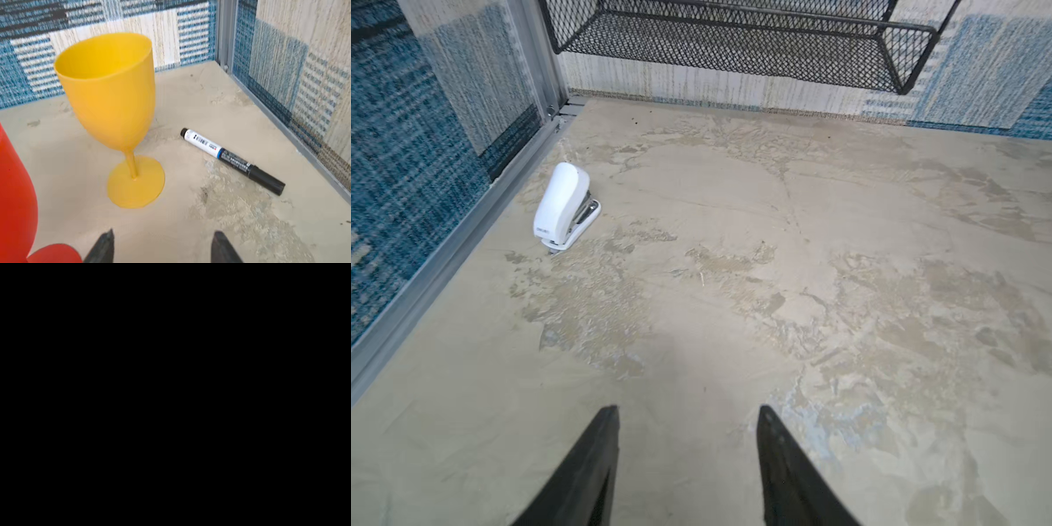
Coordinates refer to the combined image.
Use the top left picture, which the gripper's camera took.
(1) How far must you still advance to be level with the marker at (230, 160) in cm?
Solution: 18 centimetres
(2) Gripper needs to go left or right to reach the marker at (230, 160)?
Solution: right
